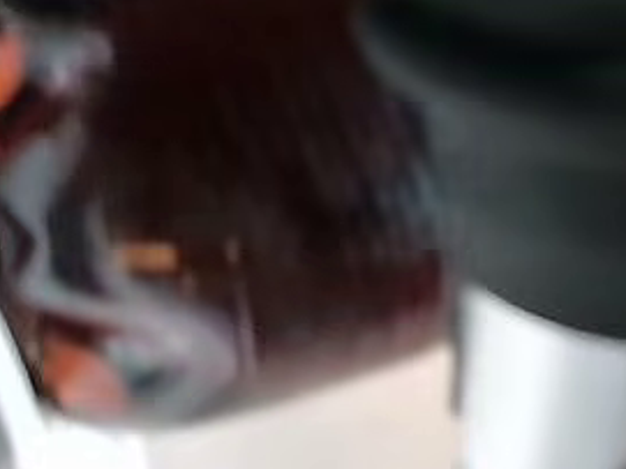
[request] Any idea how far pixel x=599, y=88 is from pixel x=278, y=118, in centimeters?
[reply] That's roughly 6.1 cm.
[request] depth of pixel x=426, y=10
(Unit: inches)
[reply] That's 2.6 in.
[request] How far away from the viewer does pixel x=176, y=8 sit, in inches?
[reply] It's roughly 4.7 in from the lens.
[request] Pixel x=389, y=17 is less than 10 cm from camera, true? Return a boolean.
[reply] true
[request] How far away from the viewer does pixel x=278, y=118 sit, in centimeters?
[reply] That's 11.4 cm.
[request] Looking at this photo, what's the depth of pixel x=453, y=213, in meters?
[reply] Its depth is about 0.074 m.
